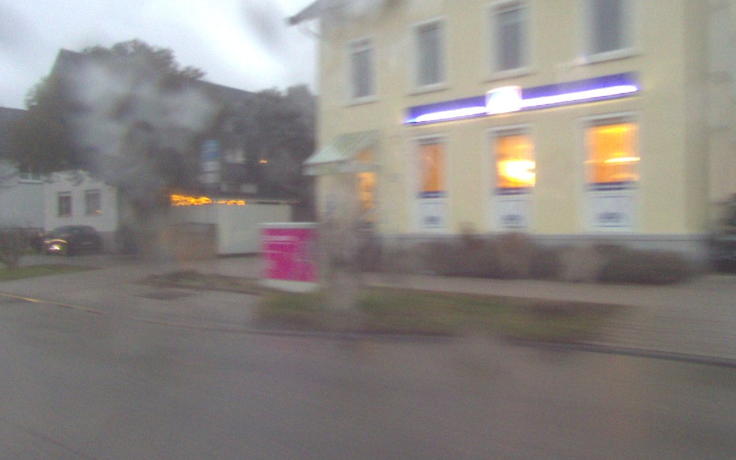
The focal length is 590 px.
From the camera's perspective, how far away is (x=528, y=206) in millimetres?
16249

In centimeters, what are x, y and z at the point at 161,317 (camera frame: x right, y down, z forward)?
(-373, 155, 1079)

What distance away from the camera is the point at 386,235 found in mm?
19059

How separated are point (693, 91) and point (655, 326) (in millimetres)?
7661

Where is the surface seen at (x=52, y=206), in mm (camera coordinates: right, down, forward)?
(-18021, -1319, 34148)

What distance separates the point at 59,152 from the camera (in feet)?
73.5

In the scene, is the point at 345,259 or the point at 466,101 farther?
the point at 466,101

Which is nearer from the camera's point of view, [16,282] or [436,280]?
[436,280]

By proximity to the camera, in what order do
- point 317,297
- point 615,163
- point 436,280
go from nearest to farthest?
point 317,297, point 436,280, point 615,163

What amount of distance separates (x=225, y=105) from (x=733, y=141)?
20025 mm

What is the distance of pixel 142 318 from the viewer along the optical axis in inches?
422

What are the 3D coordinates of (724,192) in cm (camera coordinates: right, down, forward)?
(1014, -103, 1654)

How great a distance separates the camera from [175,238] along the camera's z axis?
25.5 m

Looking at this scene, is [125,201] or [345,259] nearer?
[345,259]

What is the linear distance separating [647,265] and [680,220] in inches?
85.9

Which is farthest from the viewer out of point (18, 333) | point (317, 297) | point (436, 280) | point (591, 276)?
point (436, 280)

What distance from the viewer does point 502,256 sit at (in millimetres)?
13734

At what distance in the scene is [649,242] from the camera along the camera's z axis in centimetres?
1398

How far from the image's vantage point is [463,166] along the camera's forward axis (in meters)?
17.3

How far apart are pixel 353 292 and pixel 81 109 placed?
17.5 meters

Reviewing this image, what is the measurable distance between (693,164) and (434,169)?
24.3ft

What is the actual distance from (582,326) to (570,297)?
2.20 meters

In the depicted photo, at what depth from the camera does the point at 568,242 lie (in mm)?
15188
